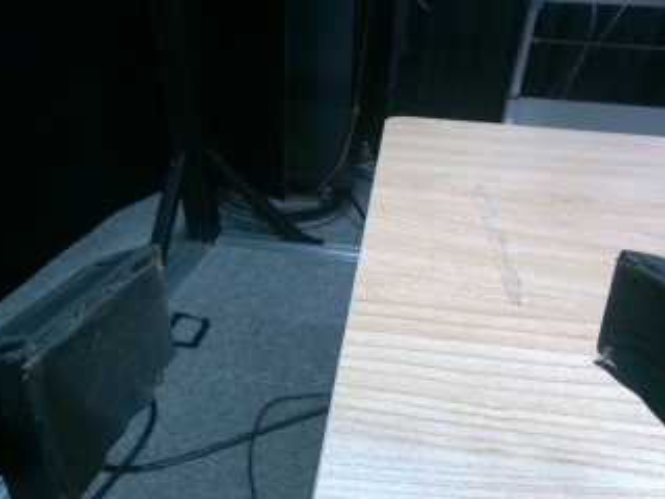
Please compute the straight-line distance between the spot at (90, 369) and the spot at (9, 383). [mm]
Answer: 11
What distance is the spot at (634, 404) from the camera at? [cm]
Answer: 16.2
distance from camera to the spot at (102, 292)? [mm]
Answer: 73
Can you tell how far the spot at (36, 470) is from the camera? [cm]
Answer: 6.1
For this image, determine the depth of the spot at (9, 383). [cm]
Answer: 5.8
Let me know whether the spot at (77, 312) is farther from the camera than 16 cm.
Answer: Nope.
